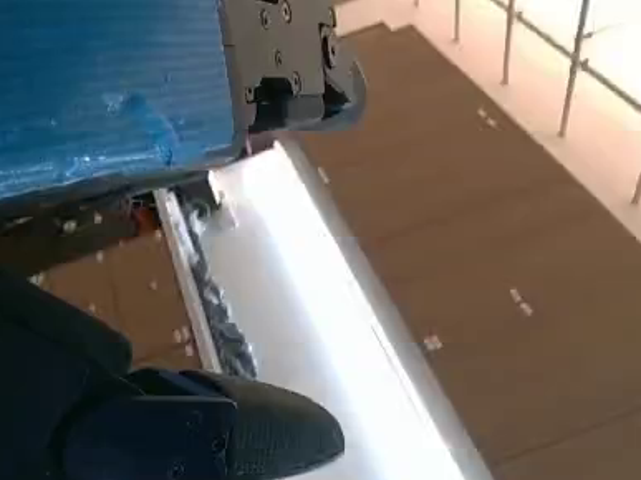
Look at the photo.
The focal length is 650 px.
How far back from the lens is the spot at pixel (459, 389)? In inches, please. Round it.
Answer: Maybe 74 inches.
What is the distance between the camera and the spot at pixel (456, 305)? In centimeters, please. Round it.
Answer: Looks like 206 centimeters.
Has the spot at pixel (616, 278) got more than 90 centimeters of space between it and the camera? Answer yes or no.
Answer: yes
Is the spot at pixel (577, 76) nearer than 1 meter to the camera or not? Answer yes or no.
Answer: no
